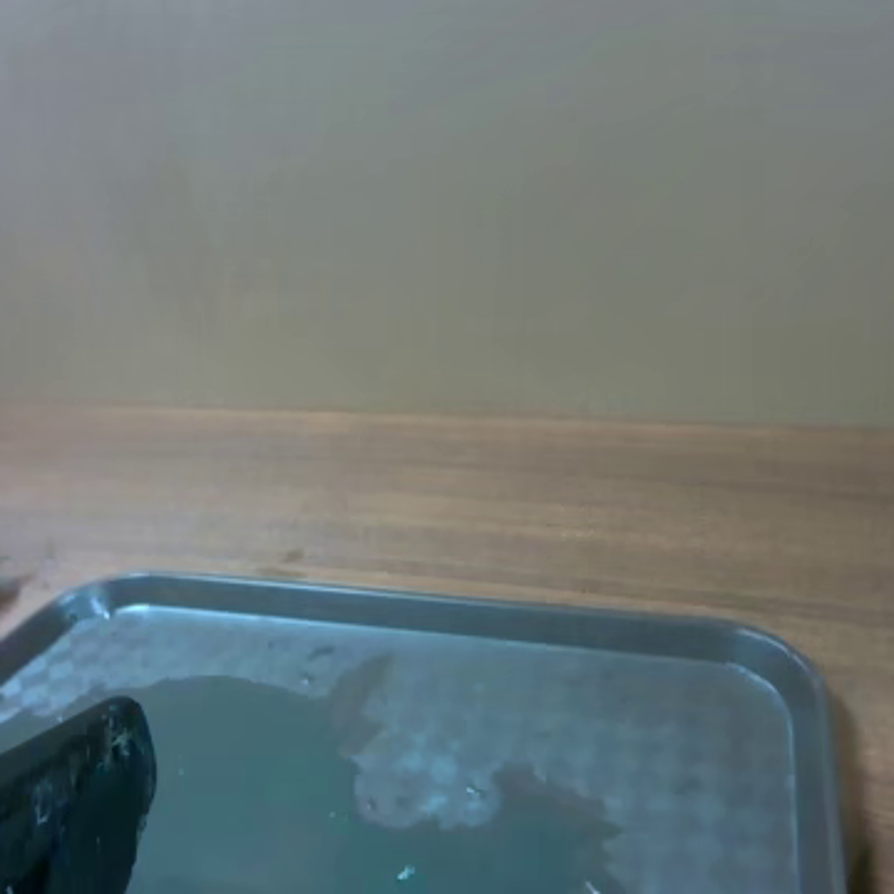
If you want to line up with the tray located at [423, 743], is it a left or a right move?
left
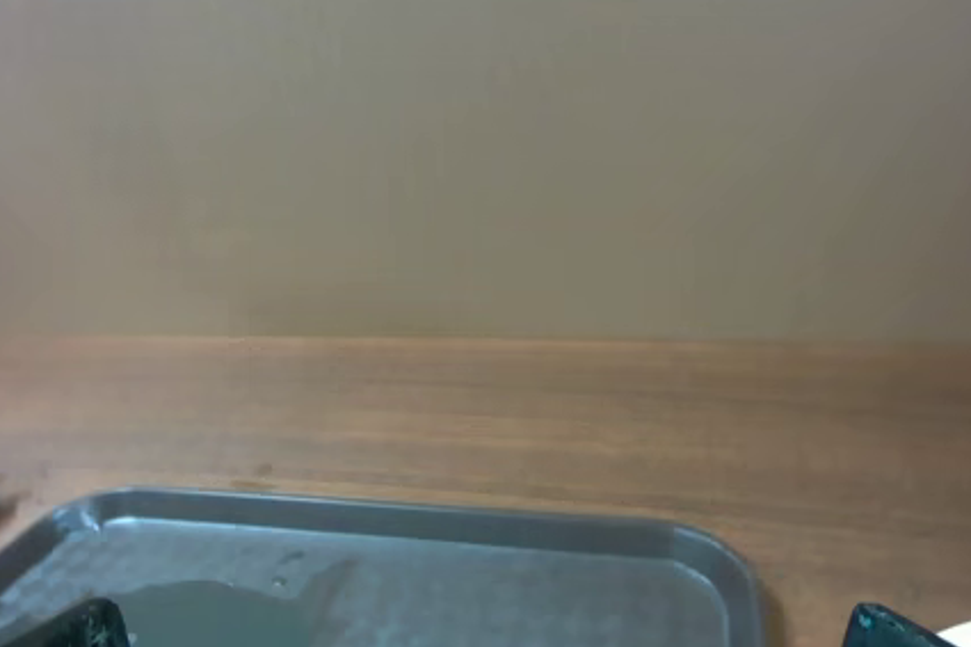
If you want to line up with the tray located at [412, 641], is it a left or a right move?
left
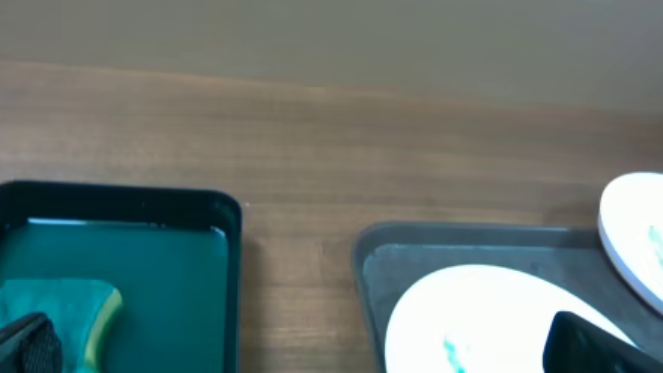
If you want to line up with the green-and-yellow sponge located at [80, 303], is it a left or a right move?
left
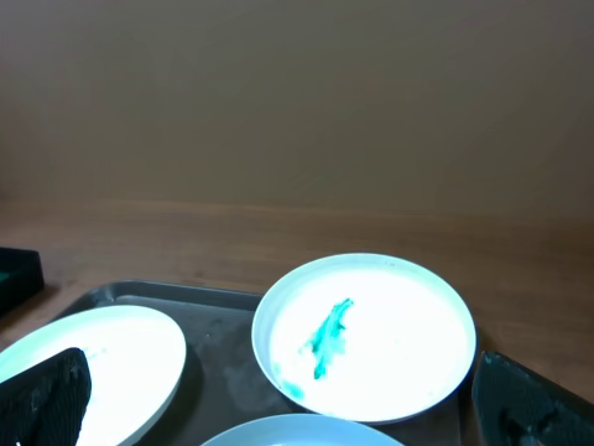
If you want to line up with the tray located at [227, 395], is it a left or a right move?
left
